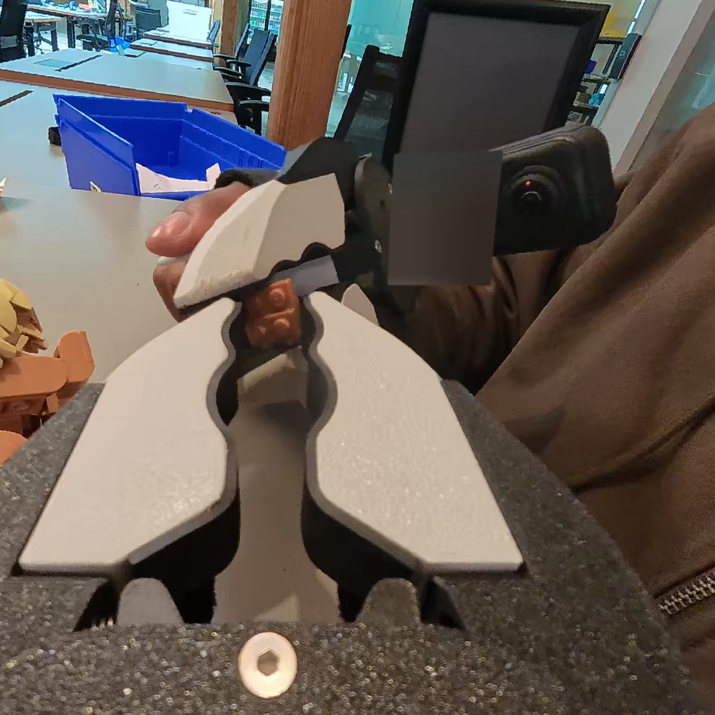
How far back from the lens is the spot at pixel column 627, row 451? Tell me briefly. Somewhere near 8.8 inches.
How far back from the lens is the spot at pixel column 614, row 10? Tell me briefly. Somewhere near 161.2 inches.
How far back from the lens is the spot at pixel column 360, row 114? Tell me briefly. Somewhere near 60.9 inches.
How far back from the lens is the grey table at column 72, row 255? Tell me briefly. Somewhere near 13.6 inches.
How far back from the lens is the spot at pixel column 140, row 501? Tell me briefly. Somewhere near 2.6 inches.
